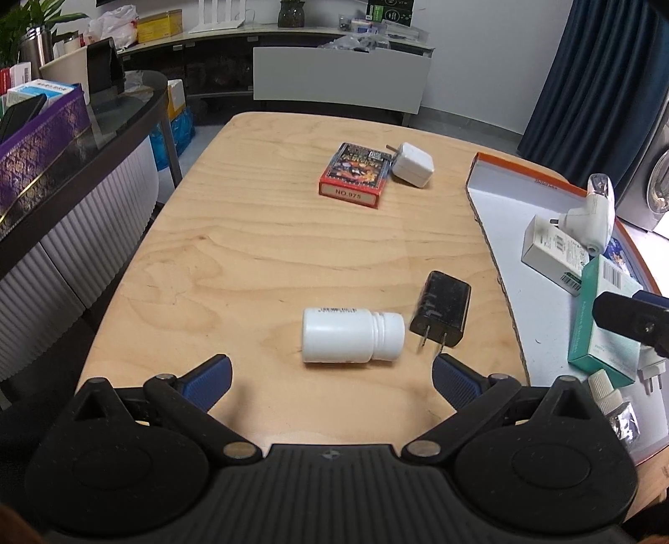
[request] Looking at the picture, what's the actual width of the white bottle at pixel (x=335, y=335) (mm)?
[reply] Roughly 31 mm.
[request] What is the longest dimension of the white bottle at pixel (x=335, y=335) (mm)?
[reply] Roughly 58 mm.
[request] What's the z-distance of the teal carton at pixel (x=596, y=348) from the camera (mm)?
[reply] Roughly 175 mm.
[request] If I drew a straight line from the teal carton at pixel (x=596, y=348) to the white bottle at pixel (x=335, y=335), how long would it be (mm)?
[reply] Roughly 203 mm.
